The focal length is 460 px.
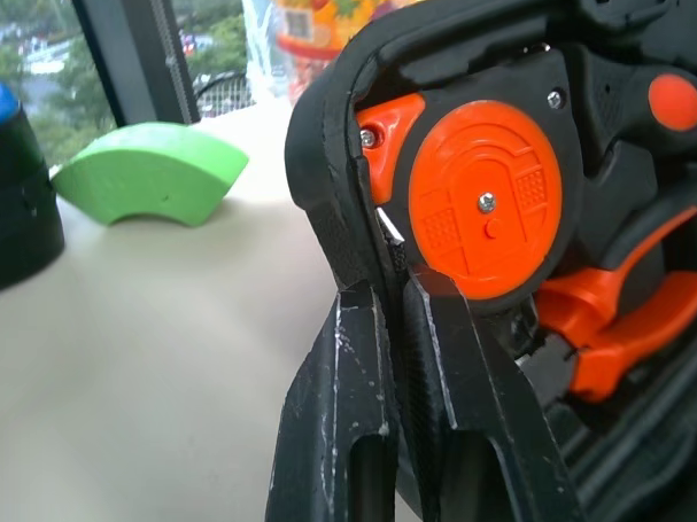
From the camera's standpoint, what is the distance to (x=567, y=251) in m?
0.132

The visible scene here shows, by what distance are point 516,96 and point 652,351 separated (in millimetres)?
99

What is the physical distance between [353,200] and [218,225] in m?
0.224

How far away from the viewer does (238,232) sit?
0.293 m

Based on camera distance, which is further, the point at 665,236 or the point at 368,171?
the point at 665,236

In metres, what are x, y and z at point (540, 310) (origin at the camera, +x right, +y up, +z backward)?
(0.059, -0.015, -0.138)

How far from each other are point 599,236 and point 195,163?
229mm

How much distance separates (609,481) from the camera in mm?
130

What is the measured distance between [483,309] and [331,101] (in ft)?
0.207

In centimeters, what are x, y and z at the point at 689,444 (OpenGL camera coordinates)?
(10.8, -5.8, -14.0)

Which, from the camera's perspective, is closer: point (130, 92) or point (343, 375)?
point (343, 375)

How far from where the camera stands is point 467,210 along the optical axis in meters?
0.110

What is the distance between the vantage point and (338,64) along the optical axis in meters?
0.096

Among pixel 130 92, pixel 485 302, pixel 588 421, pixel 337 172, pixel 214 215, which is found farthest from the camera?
pixel 130 92

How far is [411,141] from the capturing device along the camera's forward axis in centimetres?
10.2

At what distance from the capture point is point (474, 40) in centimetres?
10.9

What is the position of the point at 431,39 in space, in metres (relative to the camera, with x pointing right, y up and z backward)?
(0.019, 0.050, -0.102)

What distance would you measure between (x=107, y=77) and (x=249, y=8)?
1.173 ft

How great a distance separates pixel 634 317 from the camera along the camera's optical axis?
0.482ft

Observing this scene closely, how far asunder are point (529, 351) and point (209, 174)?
8.68 inches

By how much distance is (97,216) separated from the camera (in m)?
0.296

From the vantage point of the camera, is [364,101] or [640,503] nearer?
[364,101]

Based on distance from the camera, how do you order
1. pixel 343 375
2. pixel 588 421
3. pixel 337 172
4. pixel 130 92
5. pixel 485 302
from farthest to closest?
pixel 130 92 > pixel 588 421 > pixel 485 302 > pixel 337 172 > pixel 343 375
